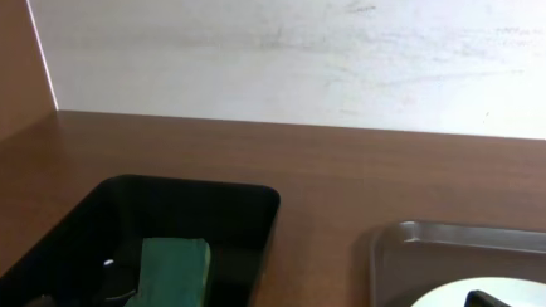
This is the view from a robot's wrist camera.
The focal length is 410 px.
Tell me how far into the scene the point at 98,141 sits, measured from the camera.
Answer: 59.3 cm.
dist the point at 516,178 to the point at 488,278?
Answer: 21.8 cm.
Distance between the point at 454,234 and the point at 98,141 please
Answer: 48.5 cm.
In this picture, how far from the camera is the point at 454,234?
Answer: 37.3 cm.
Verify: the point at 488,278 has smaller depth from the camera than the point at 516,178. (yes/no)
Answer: Yes.
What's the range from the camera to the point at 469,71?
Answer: 55.1 cm.
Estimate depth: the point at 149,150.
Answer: 56.4 cm.
